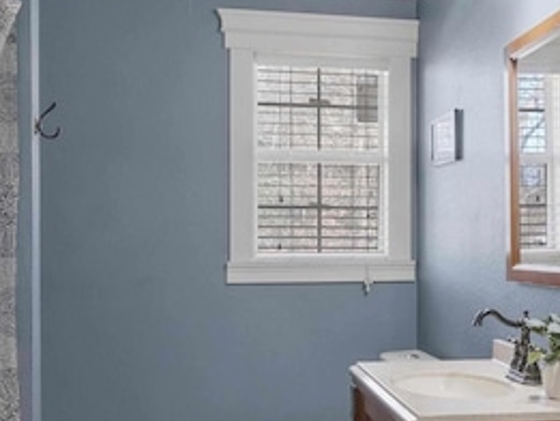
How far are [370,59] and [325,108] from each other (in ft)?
0.96

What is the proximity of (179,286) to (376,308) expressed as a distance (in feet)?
2.75

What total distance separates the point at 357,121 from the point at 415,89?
293 millimetres

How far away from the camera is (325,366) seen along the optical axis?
11.2 feet

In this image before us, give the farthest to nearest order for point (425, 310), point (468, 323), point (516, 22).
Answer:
1. point (425, 310)
2. point (468, 323)
3. point (516, 22)

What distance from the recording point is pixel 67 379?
10.9 ft

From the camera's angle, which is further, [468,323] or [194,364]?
[194,364]

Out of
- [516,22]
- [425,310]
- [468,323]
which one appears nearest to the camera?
[516,22]

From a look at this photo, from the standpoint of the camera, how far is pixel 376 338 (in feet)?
11.2

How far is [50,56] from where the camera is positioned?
3362mm

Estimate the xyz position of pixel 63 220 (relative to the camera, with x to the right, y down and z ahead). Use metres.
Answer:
(-0.85, 0.04, 3.34)

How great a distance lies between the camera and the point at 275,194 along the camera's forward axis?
11.5ft

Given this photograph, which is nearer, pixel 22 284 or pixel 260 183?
pixel 22 284

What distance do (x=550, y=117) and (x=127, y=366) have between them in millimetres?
2040

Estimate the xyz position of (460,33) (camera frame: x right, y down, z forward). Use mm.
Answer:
(660, -644, 2876)

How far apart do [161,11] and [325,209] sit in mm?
1057

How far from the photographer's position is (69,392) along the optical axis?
10.9 ft

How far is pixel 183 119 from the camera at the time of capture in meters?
3.41

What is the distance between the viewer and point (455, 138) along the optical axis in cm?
287

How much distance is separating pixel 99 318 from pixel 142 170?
2.05ft

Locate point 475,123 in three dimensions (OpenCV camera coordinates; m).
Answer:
(0.68, -0.30, 2.70)

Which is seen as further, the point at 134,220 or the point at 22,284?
the point at 134,220

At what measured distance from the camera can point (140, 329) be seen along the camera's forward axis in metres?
3.35
